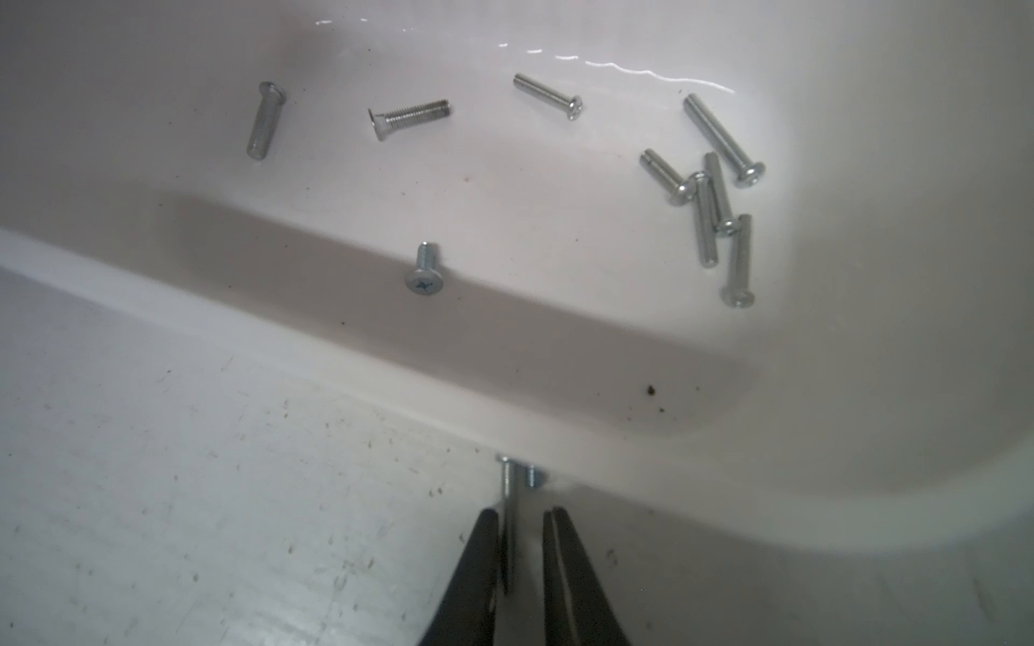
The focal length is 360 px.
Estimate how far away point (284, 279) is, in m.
0.128
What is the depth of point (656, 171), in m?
0.137
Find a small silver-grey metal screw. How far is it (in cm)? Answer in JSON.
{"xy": [752, 169], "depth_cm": 13.1}
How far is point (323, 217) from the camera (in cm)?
13.6
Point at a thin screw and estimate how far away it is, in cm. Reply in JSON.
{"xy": [425, 283], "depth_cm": 12.2}
